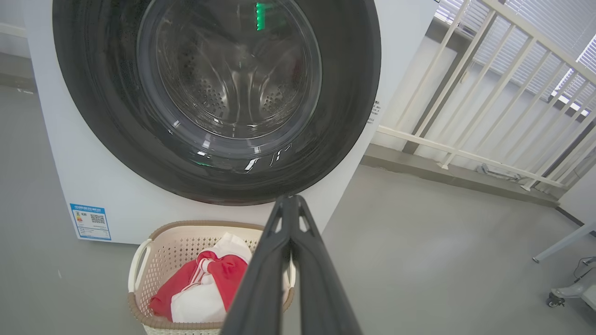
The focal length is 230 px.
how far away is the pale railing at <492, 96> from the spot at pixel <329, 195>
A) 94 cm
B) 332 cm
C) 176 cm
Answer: C
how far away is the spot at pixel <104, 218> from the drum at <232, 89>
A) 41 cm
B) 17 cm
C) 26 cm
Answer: A
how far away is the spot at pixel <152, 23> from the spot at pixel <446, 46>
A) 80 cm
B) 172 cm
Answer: B
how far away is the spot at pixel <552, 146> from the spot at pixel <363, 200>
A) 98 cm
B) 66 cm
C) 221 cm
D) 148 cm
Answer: C
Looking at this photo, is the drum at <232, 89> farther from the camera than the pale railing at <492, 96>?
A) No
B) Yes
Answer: A
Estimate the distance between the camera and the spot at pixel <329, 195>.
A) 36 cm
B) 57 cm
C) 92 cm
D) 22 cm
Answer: B
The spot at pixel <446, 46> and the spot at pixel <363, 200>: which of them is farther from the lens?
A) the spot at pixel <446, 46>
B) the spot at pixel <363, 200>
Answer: A
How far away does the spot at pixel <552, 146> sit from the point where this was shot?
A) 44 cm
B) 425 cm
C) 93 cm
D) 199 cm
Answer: D
